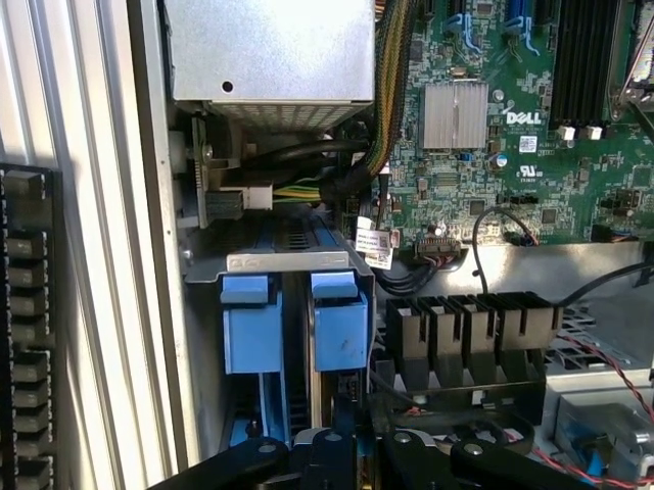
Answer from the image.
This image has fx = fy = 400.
Q: Compare the depth of pixel x=247, y=75 and the disk at x=339, y=324; which is closer to the camera? Format: JSON
A: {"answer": "pixel x=247, y=75"}
Q: Distance, pixel x=247, y=75 to the disk at x=339, y=324? I need it in millimetres. Roughly is fine. Format: JSON
A: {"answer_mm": 91}
Q: How far do you reckon pixel x=44, y=238 is from pixel x=481, y=157? I need it in millimetres. Roughly is fine. Format: JSON
A: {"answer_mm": 298}
Q: How far is pixel x=289, y=275 from where the picture was taken? I need it in millimetres. Roughly is fine. Format: JSON
A: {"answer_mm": 159}
Q: What is the depth separation between pixel x=157, y=50 and pixel x=553, y=368, the farther of the two? I need it in millimetres. Roughly is fine. Format: JSON
A: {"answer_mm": 131}
Q: Pixel x=44, y=238 is how far from the camera? I need it in millimetres. Roughly is fine. Format: JSON
A: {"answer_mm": 257}
